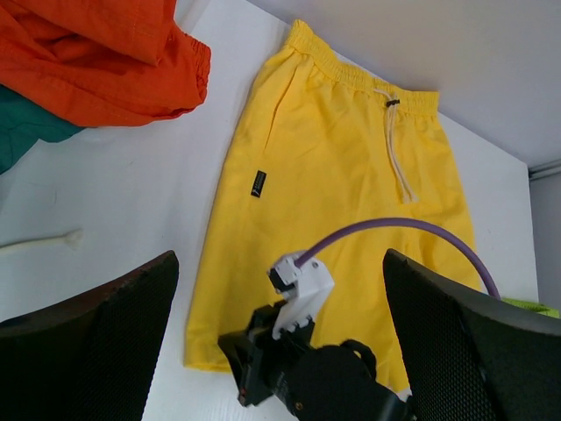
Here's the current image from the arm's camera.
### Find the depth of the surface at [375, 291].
About 521 mm.

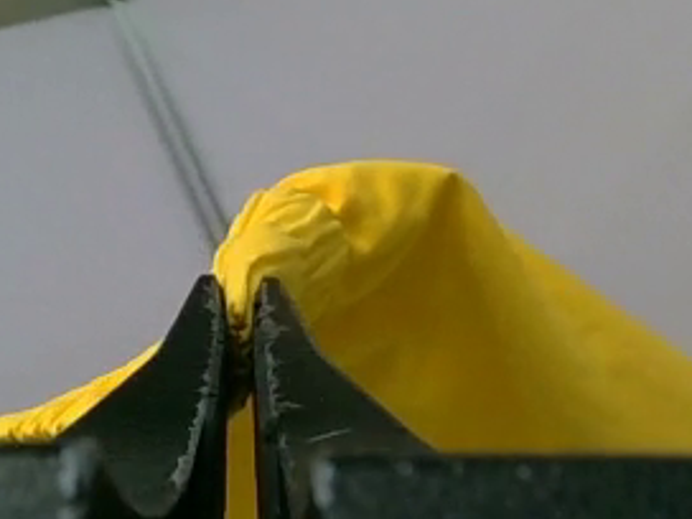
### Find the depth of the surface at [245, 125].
About 1104 mm.

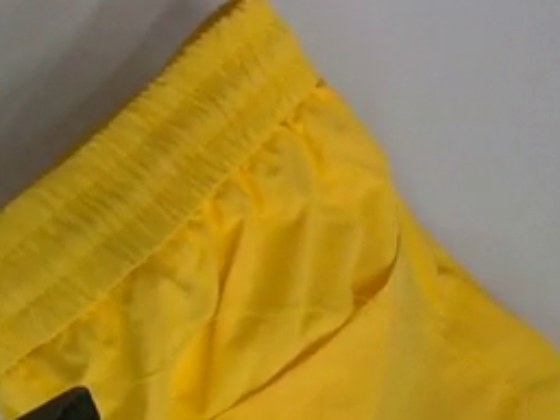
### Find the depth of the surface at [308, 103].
About 391 mm.

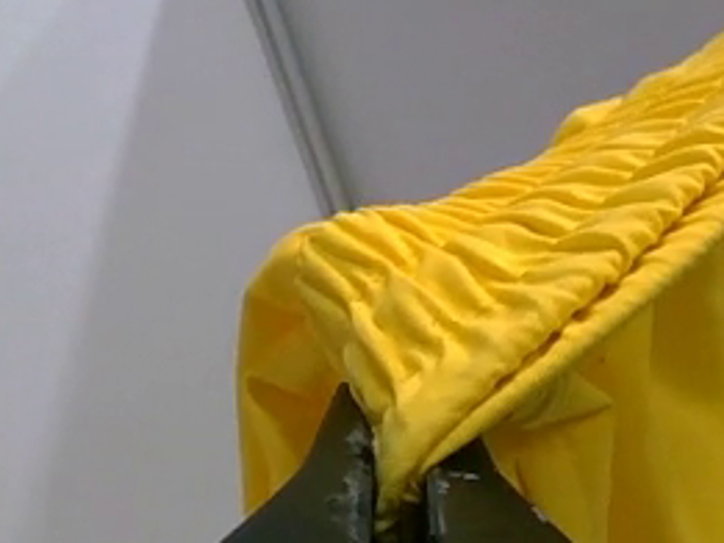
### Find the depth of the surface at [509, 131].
About 1006 mm.

